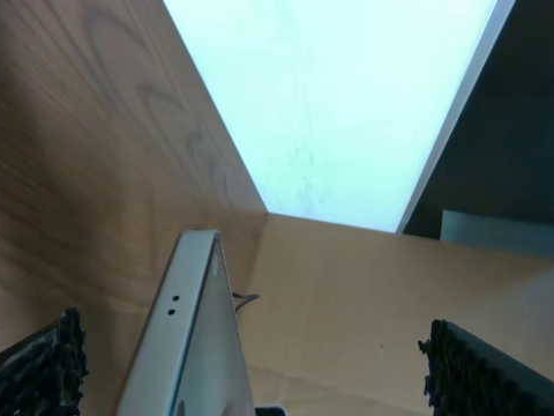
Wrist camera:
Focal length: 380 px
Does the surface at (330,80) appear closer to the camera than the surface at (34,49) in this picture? Nope.
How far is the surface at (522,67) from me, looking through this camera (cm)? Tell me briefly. The depth at the surface at (522,67) is 56.8 centimeters.
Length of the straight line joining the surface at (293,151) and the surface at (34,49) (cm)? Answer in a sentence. The segment joining the surface at (293,151) and the surface at (34,49) has a length of 50.3 centimeters.
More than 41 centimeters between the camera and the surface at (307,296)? Yep.
